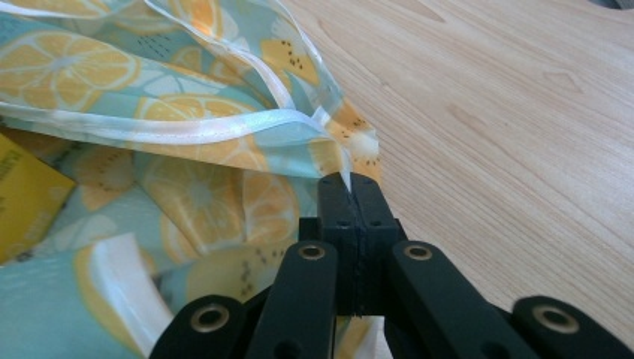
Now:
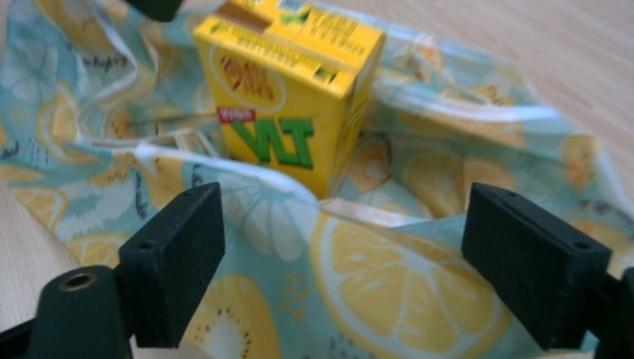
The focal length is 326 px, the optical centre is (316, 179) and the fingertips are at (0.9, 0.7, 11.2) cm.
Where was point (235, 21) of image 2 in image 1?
out of view
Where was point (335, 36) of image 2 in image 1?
out of view
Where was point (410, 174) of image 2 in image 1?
[154, 180]
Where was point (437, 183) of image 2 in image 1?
[188, 194]
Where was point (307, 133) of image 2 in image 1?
out of view
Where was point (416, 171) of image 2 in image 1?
[162, 175]
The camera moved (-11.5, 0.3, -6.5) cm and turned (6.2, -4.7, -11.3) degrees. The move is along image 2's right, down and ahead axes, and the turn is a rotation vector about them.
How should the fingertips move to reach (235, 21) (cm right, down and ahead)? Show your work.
Match in image 1: out of view, so can't triangulate
Estimated depth: about 12.2 cm
Right of the camera = (x - centre x) * depth / focal length = (235 - 316) * 12.2 / 326 = -3.0 cm
Down from the camera = (y - centre y) * depth / focal length = (21 - 179) * 12.2 / 326 = -5.9 cm
Offset = (right, down, depth) - fingertips = (-3.0, -5.9, 12.2) - (0.9, 0.7, 11.2) = (-3.9, -6.6, 1.0) cm
Would the fingertips close on that exact spot? no
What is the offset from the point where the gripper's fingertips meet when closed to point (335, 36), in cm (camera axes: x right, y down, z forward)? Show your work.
Match in image 1: out of view, so can't triangulate
Estimated depth: about 12.0 cm
Right of the camera = (x - centre x) * depth / focal length = (335 - 316) * 12.0 / 326 = 0.7 cm
Down from the camera = (y - centre y) * depth / focal length = (36 - 179) * 12.0 / 326 = -5.3 cm
Offset = (right, down, depth) - fingertips = (0.7, -5.3, 12.0) - (0.9, 0.7, 11.2) = (-0.2, -6.0, 0.8) cm
Would the fingertips close on that exact spot? no
